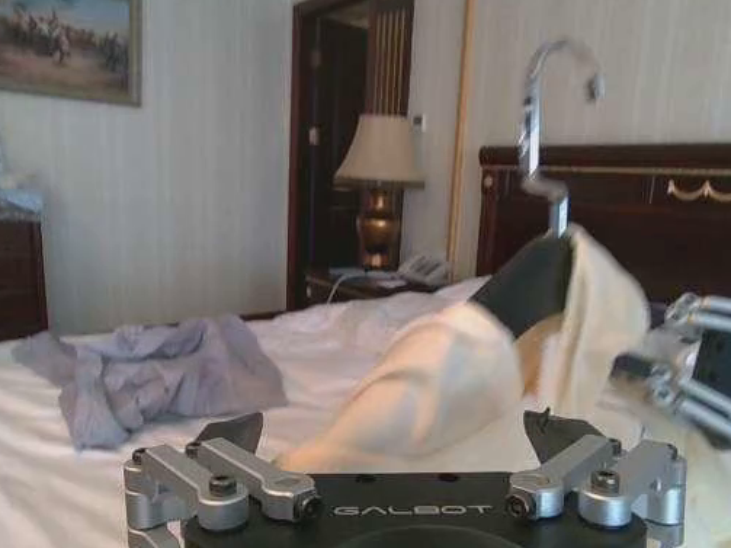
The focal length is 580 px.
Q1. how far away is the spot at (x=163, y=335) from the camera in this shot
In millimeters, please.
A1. 1151 millimeters

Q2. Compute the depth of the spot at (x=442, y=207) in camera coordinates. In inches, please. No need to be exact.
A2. 108 inches

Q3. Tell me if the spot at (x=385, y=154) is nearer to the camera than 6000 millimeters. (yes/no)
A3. yes

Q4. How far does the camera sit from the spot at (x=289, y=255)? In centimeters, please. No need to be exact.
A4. 392 centimeters

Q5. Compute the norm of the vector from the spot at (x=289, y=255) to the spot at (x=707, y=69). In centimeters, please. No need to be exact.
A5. 269 centimeters

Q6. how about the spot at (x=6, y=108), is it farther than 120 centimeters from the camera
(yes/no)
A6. yes

